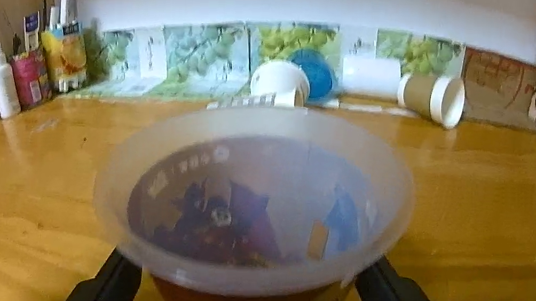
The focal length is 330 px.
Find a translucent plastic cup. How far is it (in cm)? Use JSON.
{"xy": [253, 215], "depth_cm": 14.4}
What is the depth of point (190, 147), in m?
0.126
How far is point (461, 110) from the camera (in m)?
0.396
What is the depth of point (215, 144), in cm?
13.1
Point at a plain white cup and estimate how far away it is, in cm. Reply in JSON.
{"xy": [276, 76], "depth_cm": 36.4}
